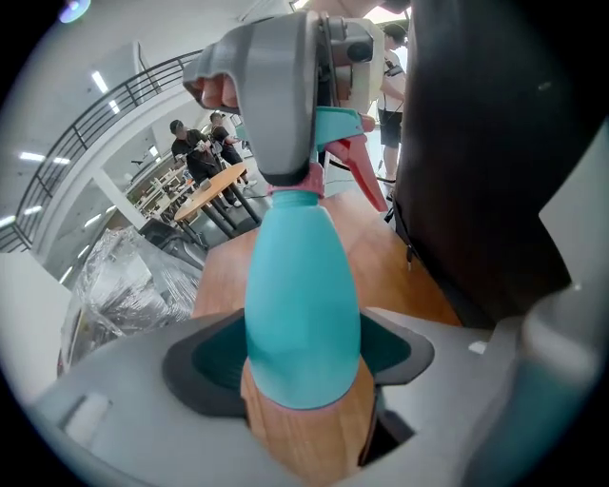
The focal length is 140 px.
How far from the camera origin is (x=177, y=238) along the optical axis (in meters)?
1.028

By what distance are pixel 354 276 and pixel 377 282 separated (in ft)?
0.150

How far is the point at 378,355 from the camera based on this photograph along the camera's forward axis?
0.234ft

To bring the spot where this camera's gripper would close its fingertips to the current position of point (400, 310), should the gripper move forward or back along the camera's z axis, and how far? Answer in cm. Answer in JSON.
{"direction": "forward", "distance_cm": 9.3}

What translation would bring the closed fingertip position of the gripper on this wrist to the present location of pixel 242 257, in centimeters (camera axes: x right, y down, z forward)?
(-20.0, 0.0, 31.0)

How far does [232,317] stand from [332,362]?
6.8 cm

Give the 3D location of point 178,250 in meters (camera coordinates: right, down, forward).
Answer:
(-1.031, 0.089, 0.952)

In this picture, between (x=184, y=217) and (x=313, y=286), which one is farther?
(x=184, y=217)

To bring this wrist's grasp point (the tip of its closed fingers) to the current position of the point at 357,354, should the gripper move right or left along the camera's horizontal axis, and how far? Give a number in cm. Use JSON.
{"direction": "right", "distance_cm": 2.8}

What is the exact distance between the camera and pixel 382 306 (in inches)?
8.61

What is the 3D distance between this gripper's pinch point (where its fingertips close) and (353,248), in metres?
0.229

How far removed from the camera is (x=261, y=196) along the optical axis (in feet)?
8.173

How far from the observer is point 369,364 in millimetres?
80

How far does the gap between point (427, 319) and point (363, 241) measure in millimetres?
203

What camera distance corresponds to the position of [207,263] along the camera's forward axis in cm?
46.2

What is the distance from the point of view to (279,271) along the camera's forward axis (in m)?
0.078

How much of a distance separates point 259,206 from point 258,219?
40.0 cm

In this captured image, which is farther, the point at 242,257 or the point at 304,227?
the point at 242,257

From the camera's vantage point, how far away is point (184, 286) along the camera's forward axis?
504mm

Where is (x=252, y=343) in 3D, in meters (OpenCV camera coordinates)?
(-0.034, 0.068, 0.079)

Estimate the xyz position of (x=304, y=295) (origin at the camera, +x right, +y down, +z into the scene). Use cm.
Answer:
(0.0, 3.0, 7.4)

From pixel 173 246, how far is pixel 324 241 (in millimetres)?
1380

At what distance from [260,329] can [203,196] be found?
5.007 ft

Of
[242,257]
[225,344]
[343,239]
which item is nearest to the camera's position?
[225,344]

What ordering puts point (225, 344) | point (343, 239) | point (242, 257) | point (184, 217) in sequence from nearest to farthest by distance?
point (225, 344), point (343, 239), point (242, 257), point (184, 217)

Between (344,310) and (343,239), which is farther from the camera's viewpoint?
(343,239)

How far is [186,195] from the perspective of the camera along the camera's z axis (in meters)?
2.722
